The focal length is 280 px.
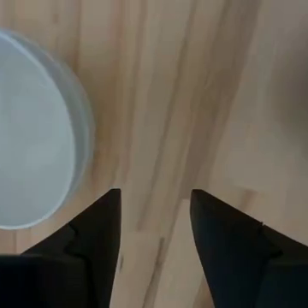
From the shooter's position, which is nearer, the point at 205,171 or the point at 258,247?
the point at 258,247

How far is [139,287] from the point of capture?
0.321m

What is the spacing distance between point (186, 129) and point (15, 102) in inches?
6.27

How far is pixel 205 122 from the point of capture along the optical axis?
248 millimetres

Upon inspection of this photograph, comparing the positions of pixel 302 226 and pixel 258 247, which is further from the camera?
pixel 302 226

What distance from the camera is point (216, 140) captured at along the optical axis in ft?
0.826

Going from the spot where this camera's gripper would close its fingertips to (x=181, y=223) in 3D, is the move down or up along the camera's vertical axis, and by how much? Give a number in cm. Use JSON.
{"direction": "down", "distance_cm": 5.1}

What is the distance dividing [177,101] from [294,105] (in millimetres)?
96

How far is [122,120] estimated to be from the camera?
0.256 m

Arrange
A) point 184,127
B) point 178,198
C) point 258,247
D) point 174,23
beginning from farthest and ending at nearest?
point 178,198 > point 184,127 > point 174,23 > point 258,247

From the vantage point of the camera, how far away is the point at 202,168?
0.860 ft

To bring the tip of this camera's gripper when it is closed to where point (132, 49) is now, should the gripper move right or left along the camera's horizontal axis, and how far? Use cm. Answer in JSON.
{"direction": "left", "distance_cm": 2.1}

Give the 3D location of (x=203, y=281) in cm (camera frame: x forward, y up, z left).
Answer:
(30.5, -14.0, -5.3)

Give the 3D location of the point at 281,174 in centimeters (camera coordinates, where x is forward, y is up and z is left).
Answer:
(25.4, -1.8, -11.4)

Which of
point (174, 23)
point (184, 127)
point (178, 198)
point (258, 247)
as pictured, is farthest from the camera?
point (178, 198)

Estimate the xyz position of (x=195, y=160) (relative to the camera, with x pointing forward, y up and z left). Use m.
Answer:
(0.261, -0.006, -0.038)

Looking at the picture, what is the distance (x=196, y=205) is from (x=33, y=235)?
279 millimetres

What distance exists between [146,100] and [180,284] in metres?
0.207

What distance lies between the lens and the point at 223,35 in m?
0.224

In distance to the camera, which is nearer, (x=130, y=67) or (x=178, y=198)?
(x=130, y=67)

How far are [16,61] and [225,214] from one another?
0.231 m

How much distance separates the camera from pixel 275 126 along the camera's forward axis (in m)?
0.242

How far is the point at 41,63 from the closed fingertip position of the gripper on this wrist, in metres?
0.118

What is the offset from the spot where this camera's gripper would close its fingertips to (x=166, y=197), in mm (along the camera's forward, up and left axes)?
(167, -24, -9)

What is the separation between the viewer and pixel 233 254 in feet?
0.237

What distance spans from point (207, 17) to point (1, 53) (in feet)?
0.574

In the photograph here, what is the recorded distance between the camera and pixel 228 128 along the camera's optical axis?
247 mm
